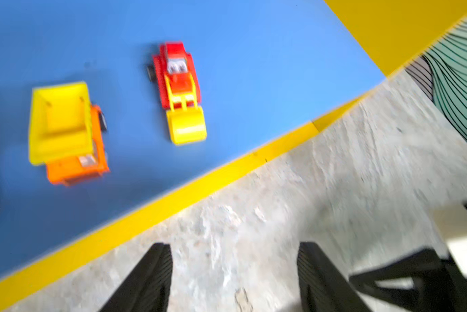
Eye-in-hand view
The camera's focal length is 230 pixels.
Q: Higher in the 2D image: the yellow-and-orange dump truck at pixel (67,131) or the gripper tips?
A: In the 2D image, the yellow-and-orange dump truck at pixel (67,131) appears higher than the gripper tips.
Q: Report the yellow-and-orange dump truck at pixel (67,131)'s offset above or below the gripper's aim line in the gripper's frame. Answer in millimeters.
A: The gripper should go 30 mm up.
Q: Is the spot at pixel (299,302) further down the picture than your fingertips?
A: Yes.
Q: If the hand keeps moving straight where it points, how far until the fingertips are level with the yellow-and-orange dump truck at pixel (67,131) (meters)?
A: Approx. 0.045 m.
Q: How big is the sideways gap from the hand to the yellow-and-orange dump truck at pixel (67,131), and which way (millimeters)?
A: About 89 mm to the left.
